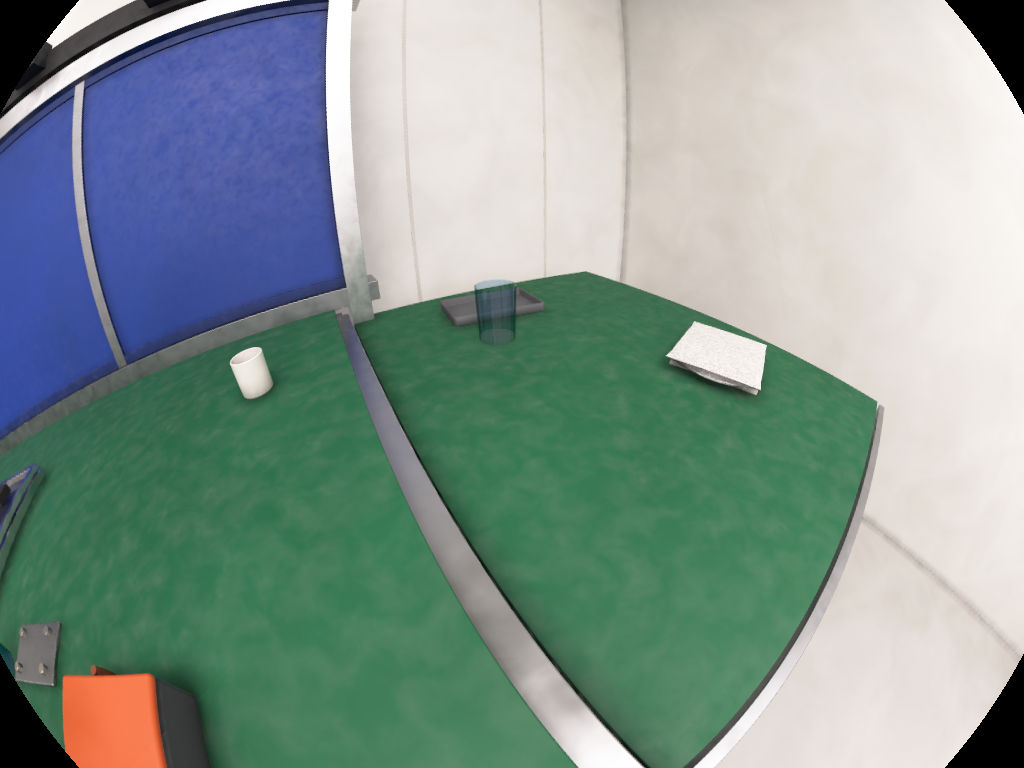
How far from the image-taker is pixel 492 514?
41.9 centimetres

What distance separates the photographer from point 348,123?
2.314ft

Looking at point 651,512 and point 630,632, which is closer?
point 630,632

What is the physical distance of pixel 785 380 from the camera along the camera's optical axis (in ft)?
2.191

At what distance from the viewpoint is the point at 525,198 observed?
1554 millimetres

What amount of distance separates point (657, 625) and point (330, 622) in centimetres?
31.4

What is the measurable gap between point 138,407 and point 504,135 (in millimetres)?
1715

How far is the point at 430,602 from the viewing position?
0.253m

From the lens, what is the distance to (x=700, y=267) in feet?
5.274

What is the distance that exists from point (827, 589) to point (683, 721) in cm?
26.5

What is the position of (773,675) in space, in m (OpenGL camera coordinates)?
(0.275, -0.306, -0.198)

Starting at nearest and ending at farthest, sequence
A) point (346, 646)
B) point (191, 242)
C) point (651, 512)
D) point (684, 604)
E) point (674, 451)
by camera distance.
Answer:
point (346, 646)
point (684, 604)
point (651, 512)
point (674, 451)
point (191, 242)

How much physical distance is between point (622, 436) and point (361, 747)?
0.526m

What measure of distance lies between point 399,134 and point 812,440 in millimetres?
1651

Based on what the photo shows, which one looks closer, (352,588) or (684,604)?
(352,588)

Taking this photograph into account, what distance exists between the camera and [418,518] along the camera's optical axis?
366 millimetres

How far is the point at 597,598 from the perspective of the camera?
31.4 centimetres

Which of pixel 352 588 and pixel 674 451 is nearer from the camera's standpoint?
pixel 352 588

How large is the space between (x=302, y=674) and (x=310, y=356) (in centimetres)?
62.7

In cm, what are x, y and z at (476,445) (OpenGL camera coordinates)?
(-5.5, -9.5, -53.2)

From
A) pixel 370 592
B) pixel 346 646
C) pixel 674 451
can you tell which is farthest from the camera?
pixel 674 451

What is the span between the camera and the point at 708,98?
1125 millimetres

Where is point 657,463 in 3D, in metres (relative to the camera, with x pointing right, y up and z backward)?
(0.218, -0.119, -0.482)
